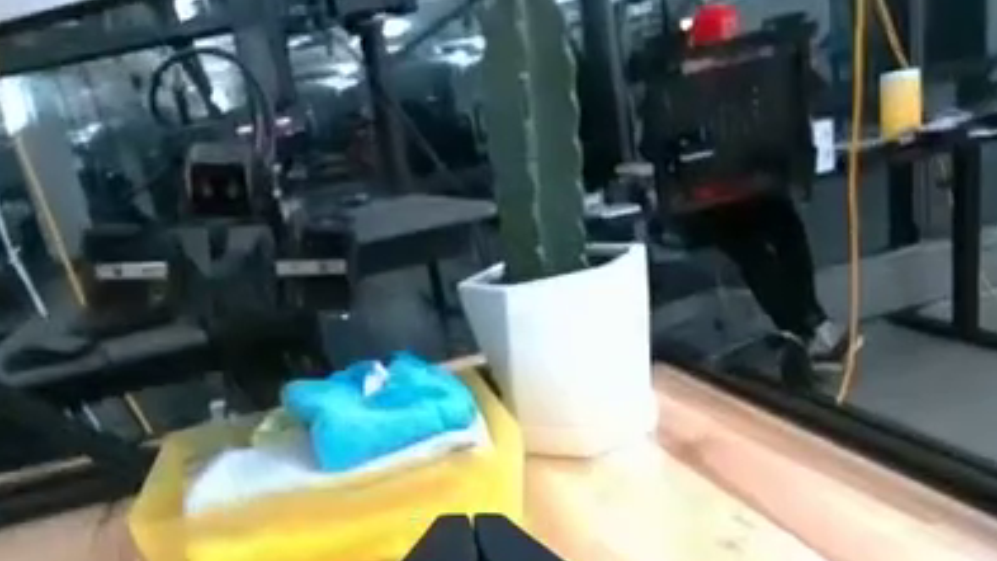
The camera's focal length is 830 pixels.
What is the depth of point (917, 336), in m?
3.115
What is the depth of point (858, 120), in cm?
265.6
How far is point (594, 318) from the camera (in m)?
0.602
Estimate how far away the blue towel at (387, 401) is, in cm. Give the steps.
Real span ≈ 10.4 cm
Opposite edges: (307, 430), (455, 377)
Span in pixels = √((455 − 307)² + (430 − 377)²) = 157 px
Depth = focal length × real span ÷ span in pixels = 830 × 10.4 ÷ 157 = 55.0 cm
